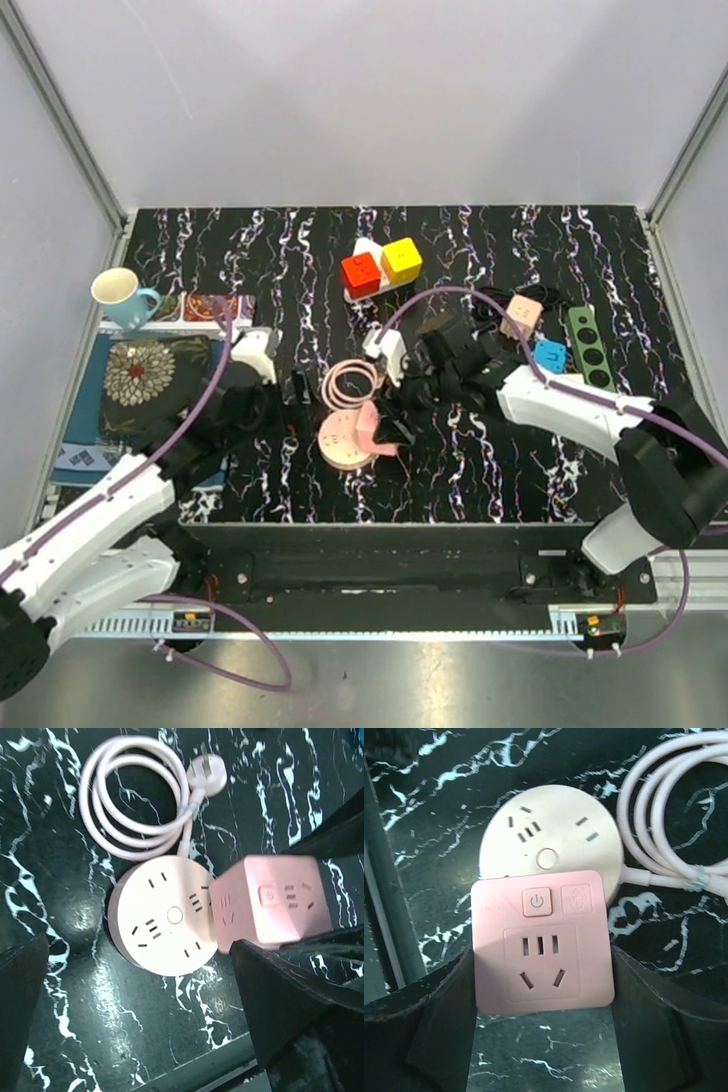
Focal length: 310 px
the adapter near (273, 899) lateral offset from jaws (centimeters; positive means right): 8.6
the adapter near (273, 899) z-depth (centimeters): 20.5
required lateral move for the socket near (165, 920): right
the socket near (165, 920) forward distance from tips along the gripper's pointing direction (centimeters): 7.3
